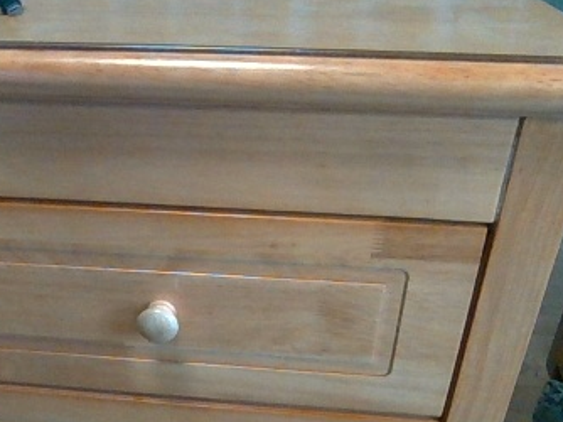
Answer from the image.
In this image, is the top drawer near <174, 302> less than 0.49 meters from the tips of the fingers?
yes
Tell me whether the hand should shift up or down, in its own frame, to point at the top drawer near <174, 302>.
down
